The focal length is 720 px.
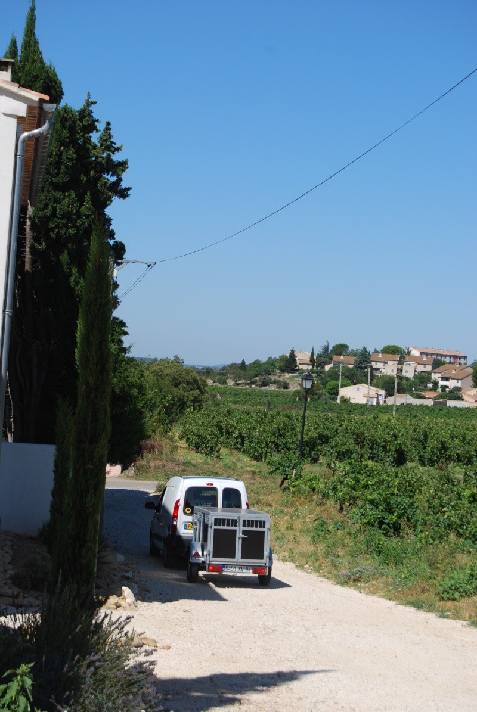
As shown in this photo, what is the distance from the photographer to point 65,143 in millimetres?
14156

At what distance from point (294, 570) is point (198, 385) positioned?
49.5 m

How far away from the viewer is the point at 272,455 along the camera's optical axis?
1521 inches

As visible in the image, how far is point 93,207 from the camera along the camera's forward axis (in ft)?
48.2

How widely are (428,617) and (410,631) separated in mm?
1101

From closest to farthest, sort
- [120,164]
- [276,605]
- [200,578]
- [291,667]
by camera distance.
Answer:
[291,667] → [276,605] → [200,578] → [120,164]

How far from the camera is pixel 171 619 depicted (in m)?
9.05

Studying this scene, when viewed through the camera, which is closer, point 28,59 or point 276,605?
point 276,605

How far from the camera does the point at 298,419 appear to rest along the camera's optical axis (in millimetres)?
45062

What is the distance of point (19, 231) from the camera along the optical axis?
1355cm

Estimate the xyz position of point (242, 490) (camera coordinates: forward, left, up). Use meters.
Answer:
(13.63, -0.07, -2.55)

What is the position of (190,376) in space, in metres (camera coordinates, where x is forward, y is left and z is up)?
(62.50, 4.16, -1.81)

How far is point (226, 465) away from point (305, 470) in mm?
5046

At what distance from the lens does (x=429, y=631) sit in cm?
991

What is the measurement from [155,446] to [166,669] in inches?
1162

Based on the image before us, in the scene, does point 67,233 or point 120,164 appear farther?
point 120,164

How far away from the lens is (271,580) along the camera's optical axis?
13414 mm

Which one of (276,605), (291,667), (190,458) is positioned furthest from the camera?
(190,458)

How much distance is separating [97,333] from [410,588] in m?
7.93

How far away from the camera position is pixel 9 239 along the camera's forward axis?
8242mm

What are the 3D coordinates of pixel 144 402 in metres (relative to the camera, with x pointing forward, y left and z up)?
(18.66, 2.43, -1.20)

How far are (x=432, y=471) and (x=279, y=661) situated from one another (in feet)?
76.9

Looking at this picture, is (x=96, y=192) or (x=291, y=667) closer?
(x=291, y=667)
